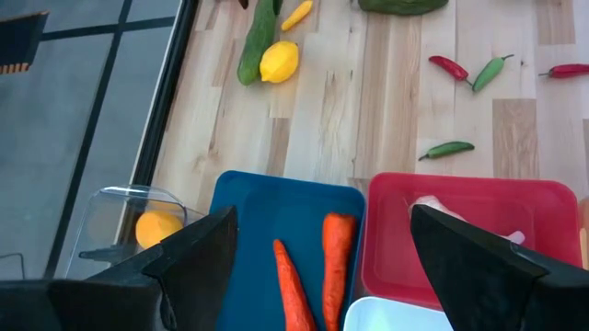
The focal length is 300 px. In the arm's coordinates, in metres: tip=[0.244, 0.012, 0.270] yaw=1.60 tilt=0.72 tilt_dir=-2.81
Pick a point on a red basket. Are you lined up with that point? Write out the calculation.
Red basket: pixel (543, 211)
Going straight down, the gripper lands at: (362, 252)
Gap right in the image ~ 0.188 m
Gap up in the image ~ 0.040 m
Image right, in the arm's axes = (cos(yaw), sin(yaw)) = (cos(1.60), sin(1.60)) = (-0.029, 1.000)
Image up, in the arm's axes = (-sin(yaw), cos(yaw)) = (-1.000, -0.029)
Move = gap right * image right + gap up * image up = 0.188 * (-0.029, 1.000) + 0.040 * (-1.000, -0.029) = (-0.045, 0.187) m
Target = tip + move = (0.244, 0.012) + (-0.045, 0.187) = (0.199, 0.199) m
Length of the move = sqrt((-0.045)**2 + 0.187**2) = 0.192 m
Lined up (within 0.02 m)? 0.192 >= 0.02, so no
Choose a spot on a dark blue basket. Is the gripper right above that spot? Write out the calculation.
Dark blue basket: pixel (248, 211)
Going straight down, the gripper lands at: (362, 252)
Gap right in the image ~ -0.157 m
Gap up in the image ~ 0.062 m
Image right, in the arm's axes = (cos(yaw), sin(yaw)) = (cos(1.60), sin(1.60)) = (-0.029, 1.000)
Image up, in the arm's axes = (-sin(yaw), cos(yaw)) = (-1.000, -0.029)
Move = gap right * image right + gap up * image up = -0.157 * (-0.029, 1.000) + 0.062 * (-1.000, -0.029) = (-0.057, -0.159) m
Target = tip + move = (0.244, 0.012) + (-0.057, -0.159) = (0.187, -0.147) m
Length of the move = sqrt((-0.057)**2 + (-0.159)**2) = 0.169 m
Lined up (within 0.02 m)? 0.169 >= 0.02, so no
